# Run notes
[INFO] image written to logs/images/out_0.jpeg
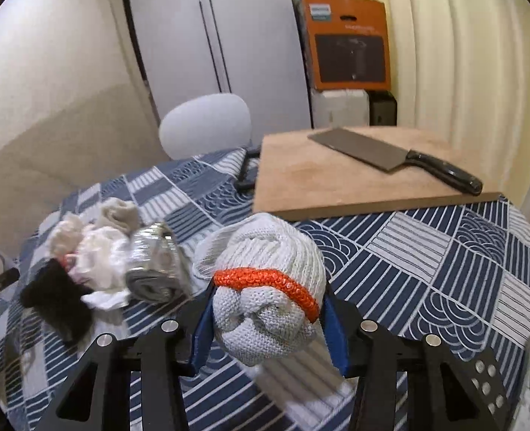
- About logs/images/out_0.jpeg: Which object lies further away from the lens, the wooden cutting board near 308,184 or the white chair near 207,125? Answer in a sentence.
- Ranking the wooden cutting board near 308,184 and the white chair near 207,125 by depth, the farther comes out as the white chair.
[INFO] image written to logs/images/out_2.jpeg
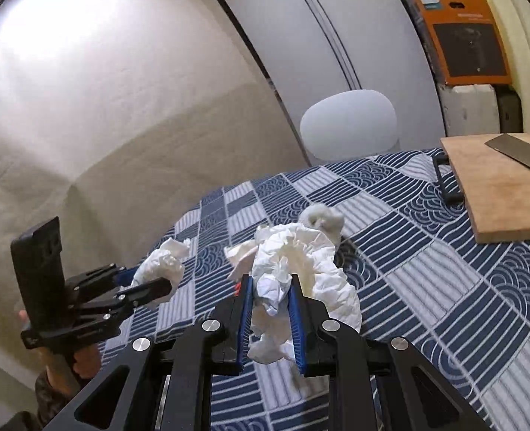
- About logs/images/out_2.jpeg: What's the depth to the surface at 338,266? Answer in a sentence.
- The surface at 338,266 is at a depth of 24.1 cm.
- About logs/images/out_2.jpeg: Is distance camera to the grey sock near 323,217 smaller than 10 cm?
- no
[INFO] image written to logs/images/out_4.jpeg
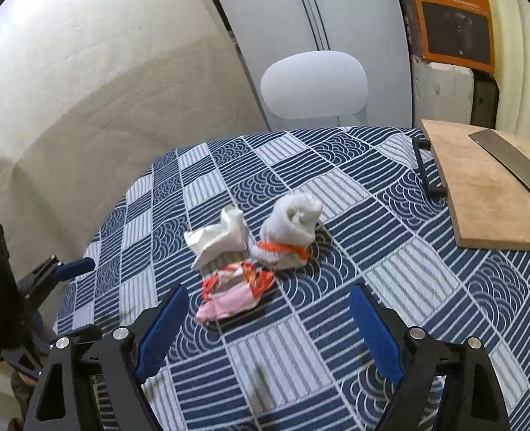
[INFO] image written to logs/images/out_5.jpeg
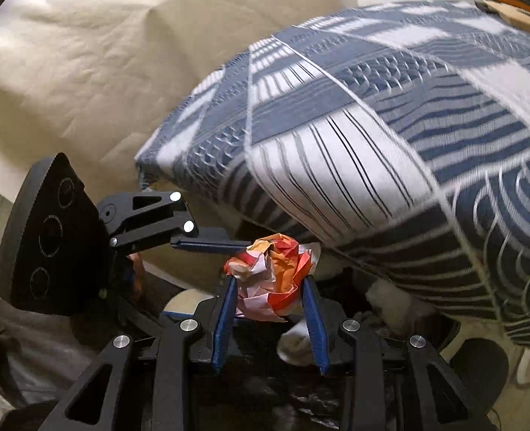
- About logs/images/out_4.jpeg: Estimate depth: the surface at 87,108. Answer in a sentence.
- The surface at 87,108 is at a depth of 36.2 cm.
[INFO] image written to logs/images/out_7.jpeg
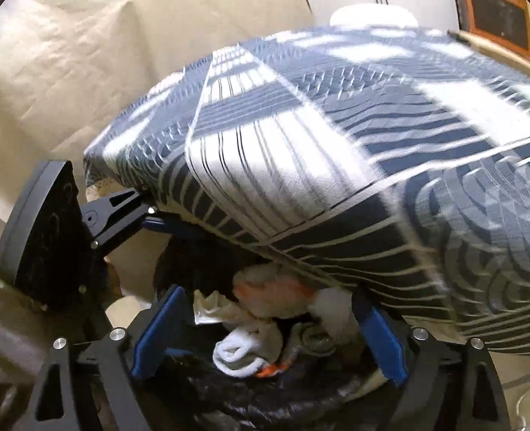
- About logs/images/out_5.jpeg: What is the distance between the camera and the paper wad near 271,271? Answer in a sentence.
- The z-distance from the camera to the paper wad near 271,271 is 11.6 cm.
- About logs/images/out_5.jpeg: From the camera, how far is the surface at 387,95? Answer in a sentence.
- The distance from the camera to the surface at 387,95 is 11.0 cm.
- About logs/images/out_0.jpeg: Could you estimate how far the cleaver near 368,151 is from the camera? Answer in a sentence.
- Measured from the camera, the cleaver near 368,151 is 31.1 cm away.
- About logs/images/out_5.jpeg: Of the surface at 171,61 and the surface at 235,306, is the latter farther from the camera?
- no
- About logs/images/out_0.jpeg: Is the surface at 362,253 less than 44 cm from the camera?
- yes
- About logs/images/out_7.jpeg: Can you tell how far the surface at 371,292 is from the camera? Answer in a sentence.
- The surface at 371,292 lies at roughly 10.1 cm from the camera.
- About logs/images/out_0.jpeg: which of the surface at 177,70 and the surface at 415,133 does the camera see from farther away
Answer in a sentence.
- Measured from the camera, the farther of the surface at 177,70 and the surface at 415,133 is the surface at 177,70.
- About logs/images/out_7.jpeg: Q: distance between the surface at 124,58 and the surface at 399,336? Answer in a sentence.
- The Euclidean distance from the surface at 124,58 to the surface at 399,336 measures 69.5 cm.
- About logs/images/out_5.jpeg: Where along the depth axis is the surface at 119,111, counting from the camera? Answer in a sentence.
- The camera is separated from the surface at 119,111 by 46.4 cm.
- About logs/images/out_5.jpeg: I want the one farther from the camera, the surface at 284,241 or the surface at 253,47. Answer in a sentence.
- Between the surface at 284,241 and the surface at 253,47, the one lying at greater depth is the surface at 253,47.
